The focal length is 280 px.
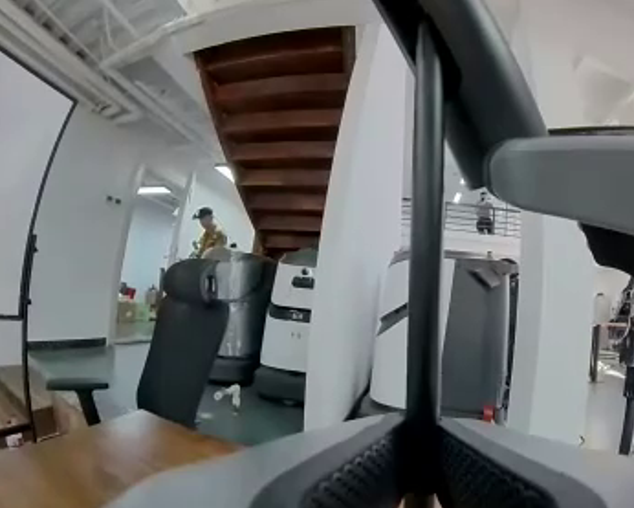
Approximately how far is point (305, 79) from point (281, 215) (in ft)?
5.05

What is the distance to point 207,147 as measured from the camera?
3.64m

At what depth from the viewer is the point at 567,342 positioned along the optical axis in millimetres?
638

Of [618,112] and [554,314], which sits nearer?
[554,314]

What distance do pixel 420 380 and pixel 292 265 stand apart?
2.04 metres

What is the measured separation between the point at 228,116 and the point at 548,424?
3243 millimetres

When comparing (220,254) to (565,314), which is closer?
(565,314)

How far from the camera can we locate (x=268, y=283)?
266.4 centimetres

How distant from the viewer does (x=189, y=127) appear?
10.597ft

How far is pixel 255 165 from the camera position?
292.0 centimetres

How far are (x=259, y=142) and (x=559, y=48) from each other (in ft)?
8.30

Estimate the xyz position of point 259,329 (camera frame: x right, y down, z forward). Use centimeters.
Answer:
(-52.6, 64.7, 249.6)

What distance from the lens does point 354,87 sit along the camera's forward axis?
139.8 centimetres

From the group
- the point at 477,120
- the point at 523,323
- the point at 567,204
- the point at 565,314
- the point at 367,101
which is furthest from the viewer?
the point at 367,101

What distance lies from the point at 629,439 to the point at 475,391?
0.78m

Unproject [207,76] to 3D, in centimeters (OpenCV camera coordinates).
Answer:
(-101.3, -149.2, 229.4)

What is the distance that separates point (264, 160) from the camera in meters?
2.75

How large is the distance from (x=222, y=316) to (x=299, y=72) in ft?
6.66

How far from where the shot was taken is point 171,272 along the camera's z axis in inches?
45.68

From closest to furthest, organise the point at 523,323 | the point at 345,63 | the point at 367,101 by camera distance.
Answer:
the point at 523,323, the point at 367,101, the point at 345,63

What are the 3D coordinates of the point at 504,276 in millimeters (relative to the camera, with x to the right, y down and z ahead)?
(911, 96, 1142)

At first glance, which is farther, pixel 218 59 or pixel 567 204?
pixel 218 59

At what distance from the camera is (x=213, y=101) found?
2.46 metres
